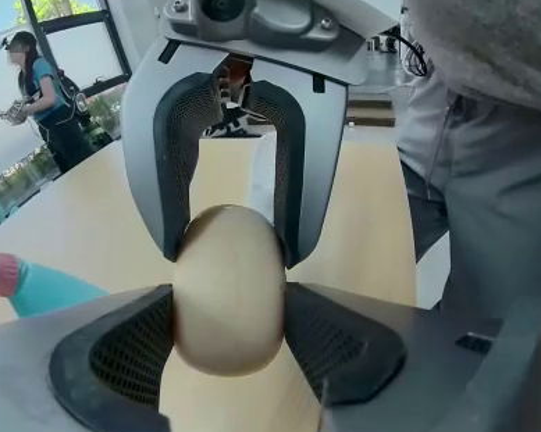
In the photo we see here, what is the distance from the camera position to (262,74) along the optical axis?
0.081 meters

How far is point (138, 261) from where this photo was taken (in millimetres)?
257

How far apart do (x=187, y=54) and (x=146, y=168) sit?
0.188 ft

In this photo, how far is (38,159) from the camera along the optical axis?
3.993ft

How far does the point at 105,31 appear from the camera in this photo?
4.471 ft

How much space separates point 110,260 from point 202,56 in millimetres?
316

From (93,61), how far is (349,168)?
2804mm

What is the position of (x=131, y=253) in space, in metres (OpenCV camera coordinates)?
(-0.202, 0.062, 0.269)

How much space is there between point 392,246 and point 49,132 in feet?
6.320

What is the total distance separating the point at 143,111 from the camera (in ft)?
0.247

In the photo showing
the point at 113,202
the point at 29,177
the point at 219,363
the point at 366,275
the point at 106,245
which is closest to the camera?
the point at 219,363

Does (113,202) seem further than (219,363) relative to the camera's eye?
Yes

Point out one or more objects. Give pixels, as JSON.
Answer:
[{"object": "soap", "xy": [224, 295]}]

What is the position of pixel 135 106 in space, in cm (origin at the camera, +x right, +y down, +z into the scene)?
(-6.0, -4.9, 7.4)

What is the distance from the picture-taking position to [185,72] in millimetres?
76

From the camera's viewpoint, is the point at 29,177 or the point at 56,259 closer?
the point at 56,259

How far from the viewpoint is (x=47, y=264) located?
254 millimetres

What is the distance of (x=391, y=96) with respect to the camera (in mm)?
2487
